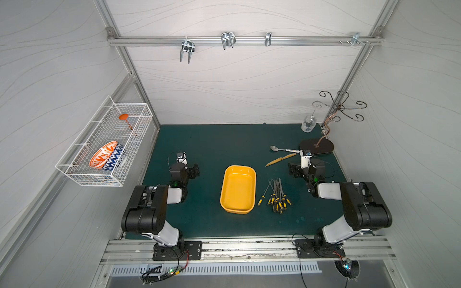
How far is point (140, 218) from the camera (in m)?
0.45
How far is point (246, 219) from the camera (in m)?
0.84
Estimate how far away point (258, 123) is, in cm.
123.2
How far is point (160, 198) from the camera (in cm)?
48.9
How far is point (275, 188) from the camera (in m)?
0.92
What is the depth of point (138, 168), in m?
1.04
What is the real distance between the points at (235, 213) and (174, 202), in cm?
31.4
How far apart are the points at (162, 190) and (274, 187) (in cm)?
60.7
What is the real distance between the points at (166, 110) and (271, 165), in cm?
77.5
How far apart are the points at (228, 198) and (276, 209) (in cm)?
24.7
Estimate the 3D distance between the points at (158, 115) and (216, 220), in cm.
79.2
